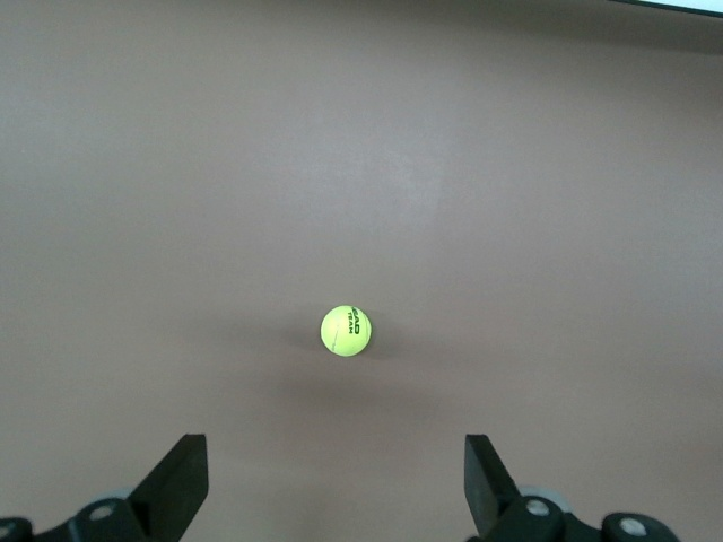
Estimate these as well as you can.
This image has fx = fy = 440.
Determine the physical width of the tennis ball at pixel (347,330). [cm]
6.7

